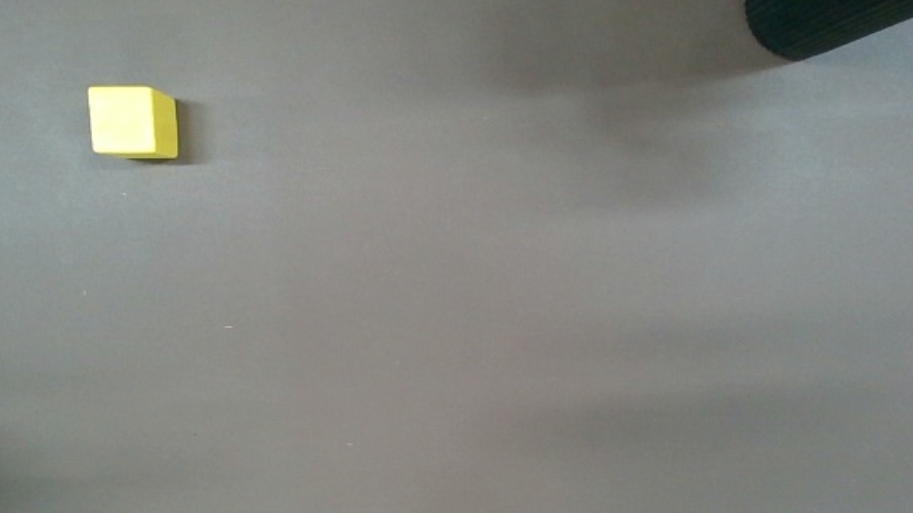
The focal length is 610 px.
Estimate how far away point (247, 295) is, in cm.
54.0
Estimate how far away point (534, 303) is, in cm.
53.9
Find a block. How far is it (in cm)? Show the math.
Pixel: (133, 122)
Endpoints: (89, 122), (178, 122)
Size in pixels = 178 - 89 = 89 px
Actual size ≈ 6.7 cm
Depth = focal length * actual size / size in pixels = 610 * 6.7 / 89 = 45.9 cm
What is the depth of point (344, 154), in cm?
51.8
